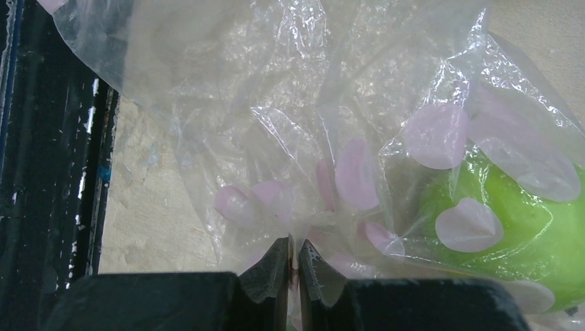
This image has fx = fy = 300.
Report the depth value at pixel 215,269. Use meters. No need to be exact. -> That's 0.20 m.
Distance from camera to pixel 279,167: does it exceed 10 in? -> nope
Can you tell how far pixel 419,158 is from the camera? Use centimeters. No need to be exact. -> Around 12 cm.
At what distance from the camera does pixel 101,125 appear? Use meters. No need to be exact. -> Depth: 0.20 m.
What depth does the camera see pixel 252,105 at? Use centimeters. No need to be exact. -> About 19 cm from the camera.
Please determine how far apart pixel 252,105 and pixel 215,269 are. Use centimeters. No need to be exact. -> Around 11 cm.
